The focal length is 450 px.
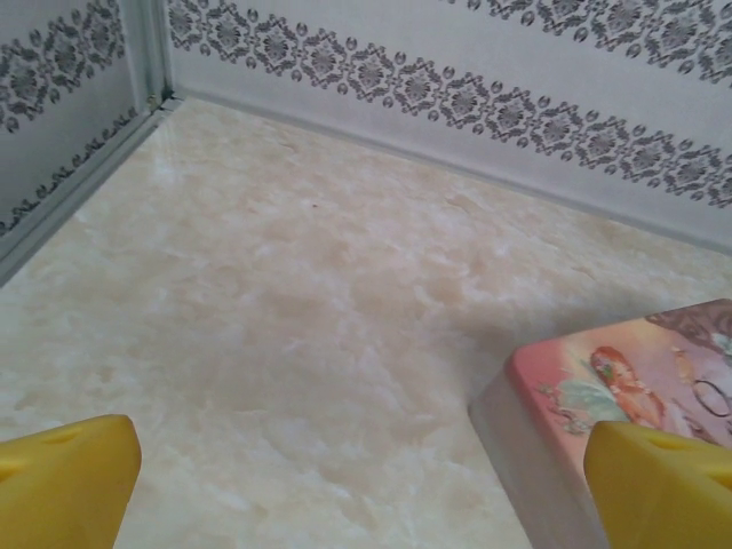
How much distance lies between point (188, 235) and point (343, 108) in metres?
0.279

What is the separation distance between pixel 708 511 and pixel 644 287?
51.7 cm

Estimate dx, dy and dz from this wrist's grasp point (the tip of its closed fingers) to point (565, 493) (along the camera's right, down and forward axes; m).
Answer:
(0.122, 0.093, 0.170)

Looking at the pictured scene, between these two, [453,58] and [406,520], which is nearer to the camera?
[406,520]

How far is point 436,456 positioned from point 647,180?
1.559 feet

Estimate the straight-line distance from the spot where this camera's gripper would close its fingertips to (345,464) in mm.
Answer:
239

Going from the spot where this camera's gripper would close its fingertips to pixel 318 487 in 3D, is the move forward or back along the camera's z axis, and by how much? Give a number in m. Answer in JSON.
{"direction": "forward", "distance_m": 0.206}

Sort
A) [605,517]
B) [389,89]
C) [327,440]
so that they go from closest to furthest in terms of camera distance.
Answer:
[605,517], [327,440], [389,89]

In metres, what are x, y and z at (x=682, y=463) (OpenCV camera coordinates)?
(0.052, 0.030, 0.072)

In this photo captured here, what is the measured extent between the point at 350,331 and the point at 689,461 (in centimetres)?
32.0

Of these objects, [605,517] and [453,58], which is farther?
[453,58]

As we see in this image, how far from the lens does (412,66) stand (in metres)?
0.531

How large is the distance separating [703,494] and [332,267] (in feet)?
1.228

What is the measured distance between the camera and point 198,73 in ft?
1.912

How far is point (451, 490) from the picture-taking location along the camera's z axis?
0.316 metres

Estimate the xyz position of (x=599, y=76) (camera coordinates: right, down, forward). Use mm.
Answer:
(272, -228, 501)

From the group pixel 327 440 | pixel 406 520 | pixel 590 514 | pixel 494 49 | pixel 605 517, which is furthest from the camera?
pixel 494 49

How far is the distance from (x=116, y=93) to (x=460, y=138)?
16.92 inches

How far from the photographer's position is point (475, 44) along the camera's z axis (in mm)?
501

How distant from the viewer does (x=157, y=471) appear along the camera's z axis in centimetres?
28.6

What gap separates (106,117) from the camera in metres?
0.533

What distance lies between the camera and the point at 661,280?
51.6 cm

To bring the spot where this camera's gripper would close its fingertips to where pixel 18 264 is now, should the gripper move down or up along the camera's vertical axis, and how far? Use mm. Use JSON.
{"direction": "up", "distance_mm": 46}

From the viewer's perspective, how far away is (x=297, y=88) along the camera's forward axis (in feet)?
1.881

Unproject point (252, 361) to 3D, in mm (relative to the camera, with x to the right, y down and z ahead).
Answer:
(-82, 65, 349)

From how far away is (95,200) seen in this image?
423mm

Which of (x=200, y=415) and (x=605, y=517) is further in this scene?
(x=200, y=415)
